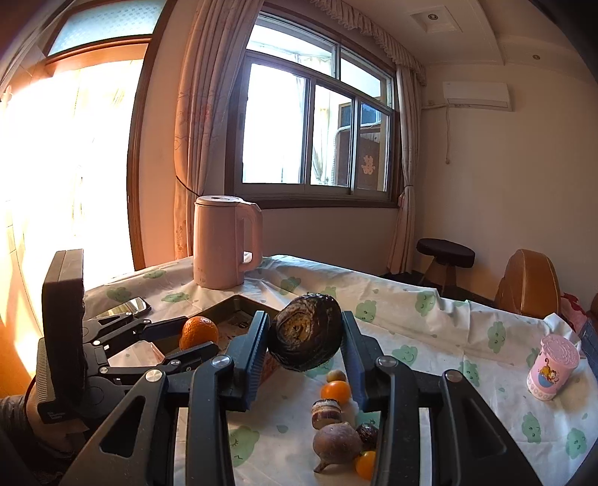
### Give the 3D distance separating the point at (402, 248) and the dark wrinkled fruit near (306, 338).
2.42 metres

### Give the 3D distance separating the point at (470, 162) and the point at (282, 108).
1.93 metres

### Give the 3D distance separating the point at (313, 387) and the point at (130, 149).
1.22 metres

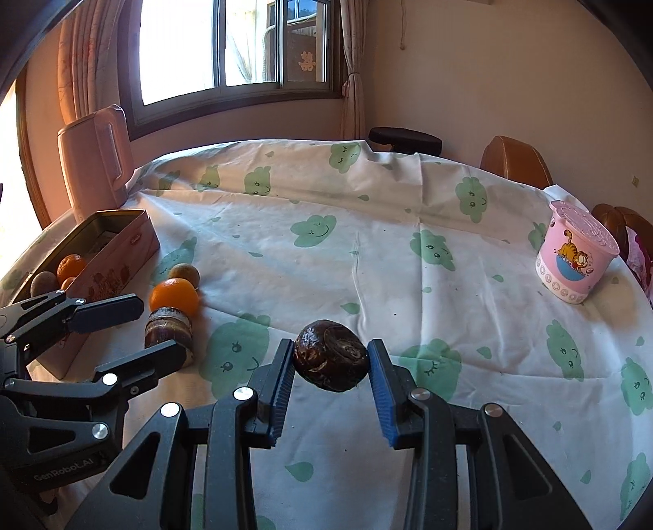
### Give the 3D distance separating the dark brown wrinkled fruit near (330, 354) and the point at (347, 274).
0.11 metres

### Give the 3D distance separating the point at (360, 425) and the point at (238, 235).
0.22 metres

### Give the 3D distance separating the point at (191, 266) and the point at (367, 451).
0.19 metres

